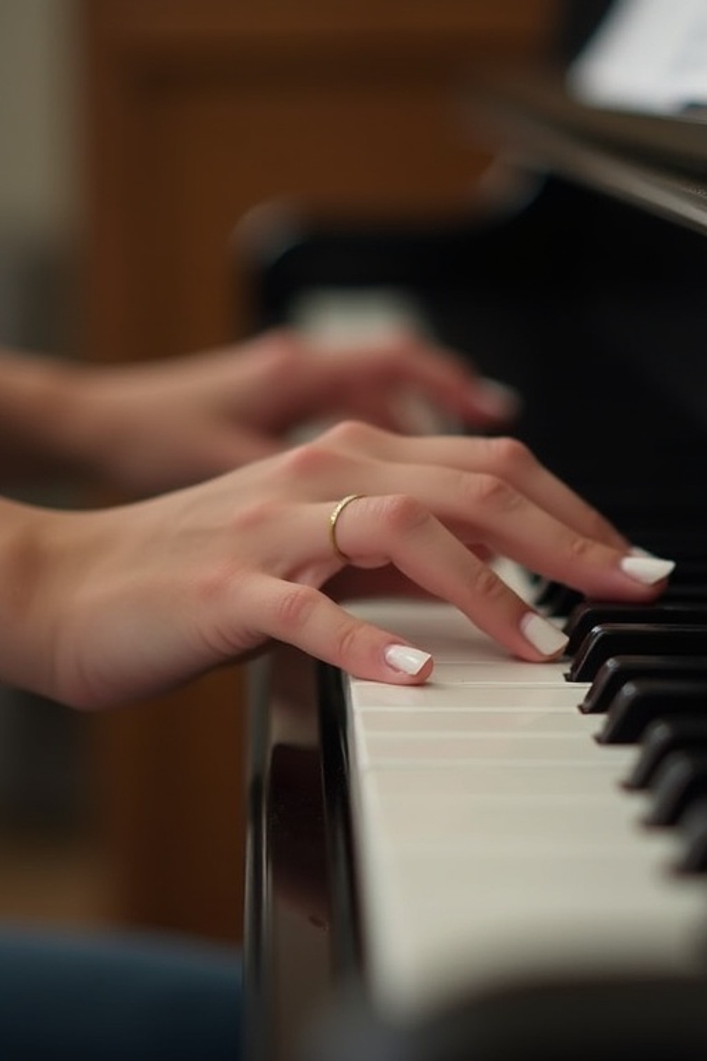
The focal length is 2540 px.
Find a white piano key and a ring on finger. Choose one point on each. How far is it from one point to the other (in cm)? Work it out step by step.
White piano key: at (483, 748), depth ≈ 51.4 cm
Ring on finger: at (334, 524), depth ≈ 57.9 cm
Gap across the image ≈ 5.5 cm
Depth gap = 57.9 − 51.4 = 6.5 cm
Total distance = √(gap across the image² + depth gap²) = √(5.5² + 6.5²) = 8.5 cm
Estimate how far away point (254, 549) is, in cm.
58.4
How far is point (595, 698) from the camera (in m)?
0.535
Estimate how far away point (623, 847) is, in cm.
46.2
